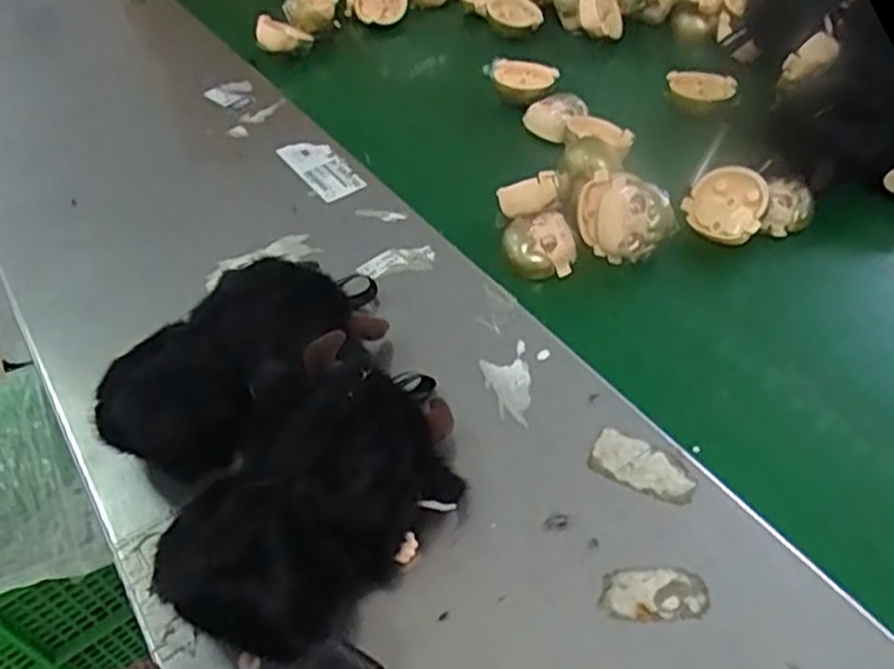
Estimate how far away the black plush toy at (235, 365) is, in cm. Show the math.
Edges: (312, 262), (141, 460)
Physical span ≈ 13.0 cm
Span in the image = sqrt((312 - 141)^2 + (460 - 262)^2) = 262 px
Focal length ≈ 750 px
Distance from the camera = focal length * physical span / span in the image = 750 * 13.0 / 262 = 37.2 cm
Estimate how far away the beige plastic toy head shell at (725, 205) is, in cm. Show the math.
Edges: (680, 204), (768, 204)
Physical span ≈ 5.6 cm
Span in the image = 768 - 680 = 88 px
Distance from the camera = focal length * physical span / span in the image = 750 * 5.6 / 88 = 47.7 cm
